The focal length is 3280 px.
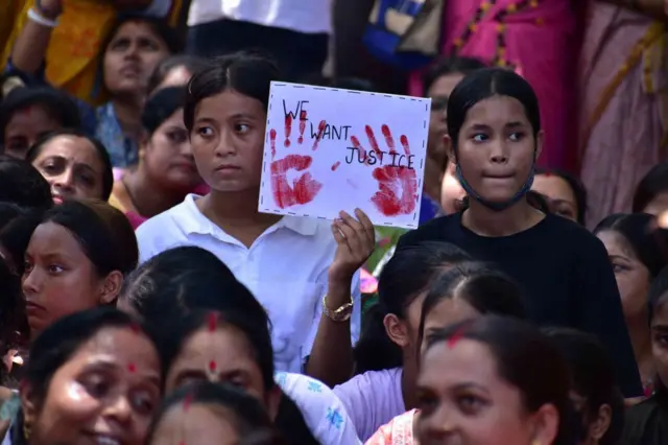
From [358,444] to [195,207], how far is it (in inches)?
83.1

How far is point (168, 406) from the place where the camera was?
6402mm

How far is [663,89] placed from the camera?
511 inches

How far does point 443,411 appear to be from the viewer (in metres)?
6.66

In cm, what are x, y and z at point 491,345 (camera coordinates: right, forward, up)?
(33, 685, -26)

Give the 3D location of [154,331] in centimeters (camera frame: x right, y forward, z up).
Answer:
(-41, 752, -25)

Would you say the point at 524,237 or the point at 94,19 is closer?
the point at 524,237

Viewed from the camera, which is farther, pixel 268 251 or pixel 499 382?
pixel 268 251

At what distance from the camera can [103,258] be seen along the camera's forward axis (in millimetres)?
9437

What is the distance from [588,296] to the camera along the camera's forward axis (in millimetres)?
9055

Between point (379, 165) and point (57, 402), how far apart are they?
272 centimetres

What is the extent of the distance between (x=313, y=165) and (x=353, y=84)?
2729mm

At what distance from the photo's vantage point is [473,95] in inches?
375

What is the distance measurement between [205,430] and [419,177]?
11.2ft

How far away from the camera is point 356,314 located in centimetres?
983

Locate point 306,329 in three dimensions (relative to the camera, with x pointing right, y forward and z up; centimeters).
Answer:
(-8, 957, -31)

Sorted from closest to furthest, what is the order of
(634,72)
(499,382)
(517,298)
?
(499,382) < (517,298) < (634,72)

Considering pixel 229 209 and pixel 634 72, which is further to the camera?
pixel 634 72

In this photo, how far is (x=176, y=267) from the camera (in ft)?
27.3

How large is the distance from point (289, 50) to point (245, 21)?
23 centimetres

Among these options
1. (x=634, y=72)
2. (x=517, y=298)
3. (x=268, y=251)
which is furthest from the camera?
(x=634, y=72)

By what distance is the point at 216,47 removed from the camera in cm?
1364

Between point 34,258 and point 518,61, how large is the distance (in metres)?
4.18
